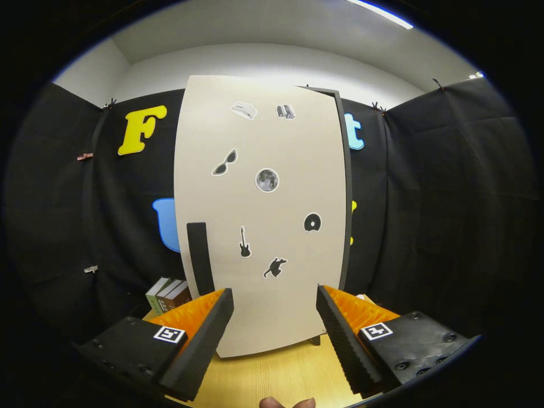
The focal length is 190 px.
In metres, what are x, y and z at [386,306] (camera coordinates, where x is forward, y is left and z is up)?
(1.095, -0.952, -0.969)

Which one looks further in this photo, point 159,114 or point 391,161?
point 391,161

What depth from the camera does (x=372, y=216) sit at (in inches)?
47.23

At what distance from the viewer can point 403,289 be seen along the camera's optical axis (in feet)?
3.170

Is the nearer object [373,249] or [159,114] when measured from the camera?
[159,114]

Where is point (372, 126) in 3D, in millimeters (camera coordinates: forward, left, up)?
(1128, -745, 677)

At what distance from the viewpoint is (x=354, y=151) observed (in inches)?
44.01

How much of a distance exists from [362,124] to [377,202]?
0.650 m

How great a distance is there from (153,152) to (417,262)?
165.7 centimetres

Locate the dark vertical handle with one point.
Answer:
[200,258]

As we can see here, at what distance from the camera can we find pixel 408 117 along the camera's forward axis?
846mm

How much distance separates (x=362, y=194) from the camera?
116.6 cm

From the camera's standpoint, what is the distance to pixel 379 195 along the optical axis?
1190 millimetres

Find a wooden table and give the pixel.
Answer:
(275, 377)

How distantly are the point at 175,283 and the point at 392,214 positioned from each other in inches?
55.03

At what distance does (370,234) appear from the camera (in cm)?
122.1

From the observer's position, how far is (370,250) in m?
1.244

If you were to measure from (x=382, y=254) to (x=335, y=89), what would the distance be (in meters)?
1.511
